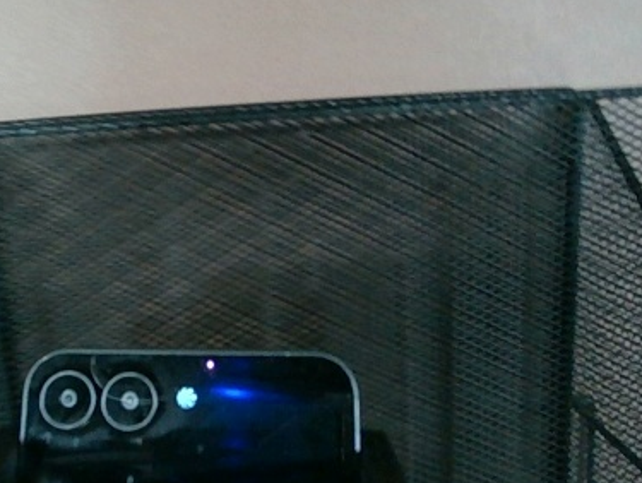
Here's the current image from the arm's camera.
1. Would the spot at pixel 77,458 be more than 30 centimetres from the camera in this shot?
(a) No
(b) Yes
(a)
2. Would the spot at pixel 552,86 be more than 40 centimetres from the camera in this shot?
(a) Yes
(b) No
(b)
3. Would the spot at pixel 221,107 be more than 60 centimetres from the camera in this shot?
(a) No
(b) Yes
(a)
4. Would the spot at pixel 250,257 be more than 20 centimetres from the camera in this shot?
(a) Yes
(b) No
(a)
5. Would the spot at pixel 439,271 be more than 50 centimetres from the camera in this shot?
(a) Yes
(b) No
(b)
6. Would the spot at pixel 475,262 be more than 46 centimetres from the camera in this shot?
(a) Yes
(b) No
(b)
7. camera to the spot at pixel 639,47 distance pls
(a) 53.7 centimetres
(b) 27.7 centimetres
(b)
